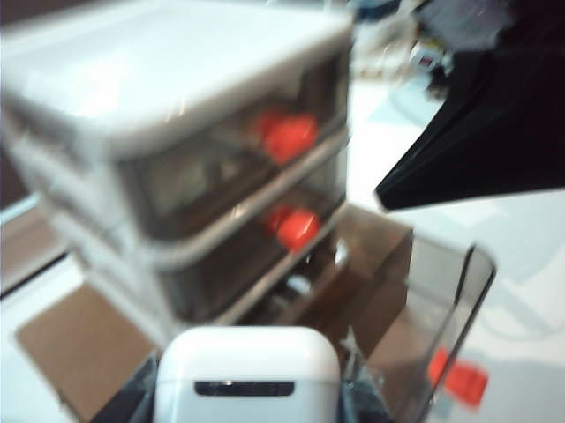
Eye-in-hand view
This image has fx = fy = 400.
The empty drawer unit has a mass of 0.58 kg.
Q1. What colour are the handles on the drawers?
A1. The handles are red.

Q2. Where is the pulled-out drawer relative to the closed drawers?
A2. Under the closed drawers

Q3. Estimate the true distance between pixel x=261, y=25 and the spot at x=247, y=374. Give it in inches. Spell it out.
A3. Seven inches.

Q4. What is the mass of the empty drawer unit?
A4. The empty drawer unit has a mass of 0.58 kg.

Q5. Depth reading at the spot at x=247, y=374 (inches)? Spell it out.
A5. Three inches.

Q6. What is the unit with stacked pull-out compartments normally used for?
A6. It is used for storing and organising small items.

